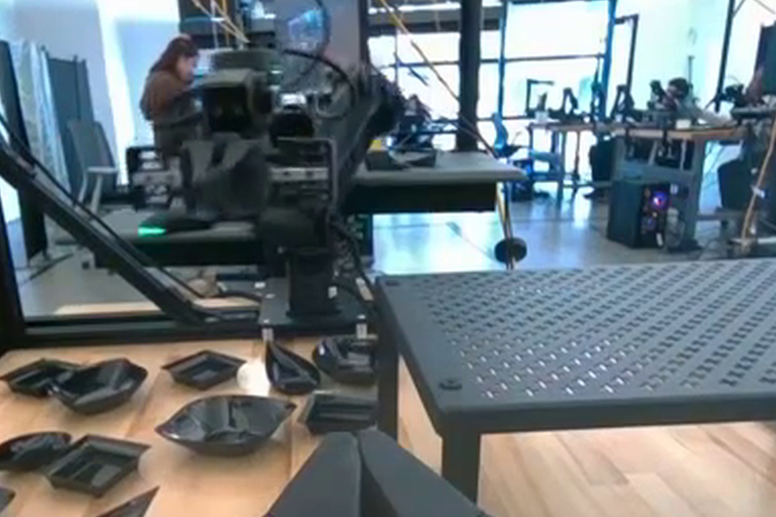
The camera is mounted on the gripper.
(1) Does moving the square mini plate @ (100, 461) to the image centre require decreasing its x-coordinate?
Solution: No.
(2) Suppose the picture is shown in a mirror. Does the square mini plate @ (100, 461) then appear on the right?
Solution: Yes.
